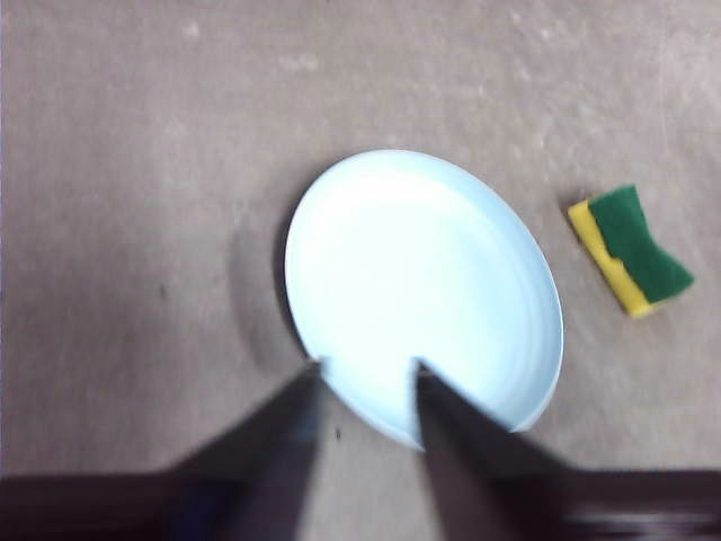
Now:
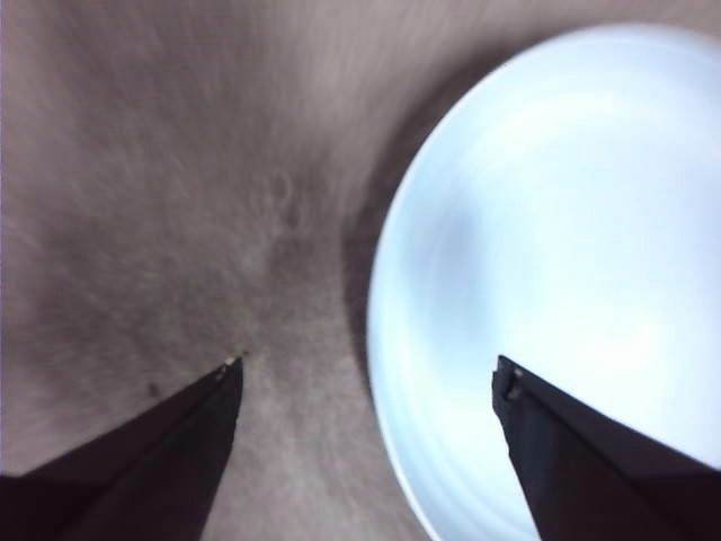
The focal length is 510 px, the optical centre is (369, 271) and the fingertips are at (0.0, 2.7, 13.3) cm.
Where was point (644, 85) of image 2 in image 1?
[414, 180]
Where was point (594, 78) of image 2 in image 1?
[387, 175]
